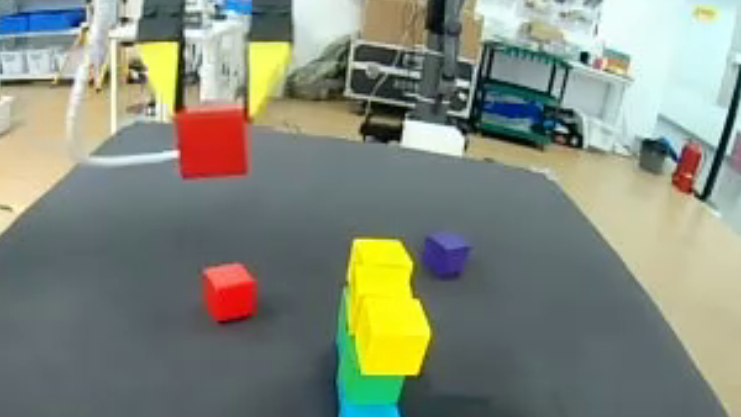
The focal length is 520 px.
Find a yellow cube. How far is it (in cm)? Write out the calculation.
Pixel: (391, 336)
Edges: (392, 297), (392, 373)
Size in the image = 373 - 297 = 76 px
Real size ≈ 3.9 cm
Depth = focal length · real size / size in the image = 520 · 3.9 / 76 = 26.7 cm
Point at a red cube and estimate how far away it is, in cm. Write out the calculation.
Pixel: (211, 134)
Edges: (209, 109), (209, 176)
Size in the image = 176 - 109 = 67 px
Real size ≈ 3.0 cm
Depth = focal length · real size / size in the image = 520 · 3.0 / 67 = 23.3 cm
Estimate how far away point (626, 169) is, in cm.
371.6
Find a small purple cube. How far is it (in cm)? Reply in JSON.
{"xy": [448, 252], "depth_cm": 46.0}
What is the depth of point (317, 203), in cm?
57.4
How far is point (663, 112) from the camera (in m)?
4.16
